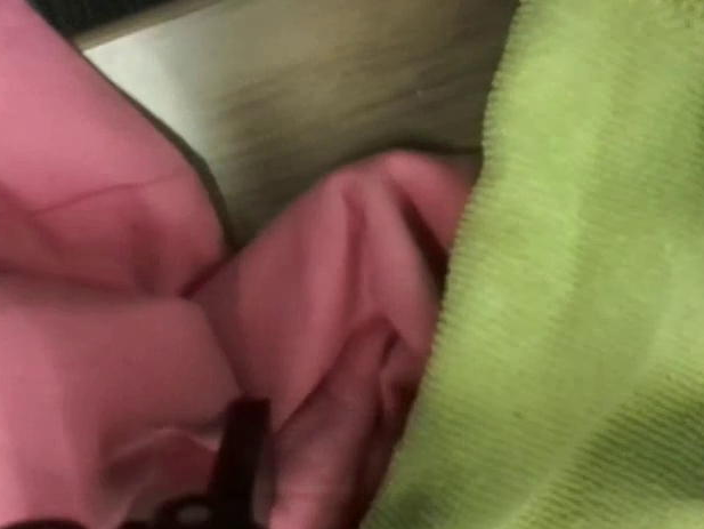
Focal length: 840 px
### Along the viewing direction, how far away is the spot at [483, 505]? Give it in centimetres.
14.3 centimetres

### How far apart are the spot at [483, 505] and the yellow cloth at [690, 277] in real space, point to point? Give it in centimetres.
5.4 centimetres

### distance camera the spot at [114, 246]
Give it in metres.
0.158 metres

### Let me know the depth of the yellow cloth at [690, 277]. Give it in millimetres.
146 millimetres

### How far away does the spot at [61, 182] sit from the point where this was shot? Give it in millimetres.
157 millimetres

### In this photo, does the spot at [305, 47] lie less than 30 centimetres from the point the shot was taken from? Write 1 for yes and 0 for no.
1

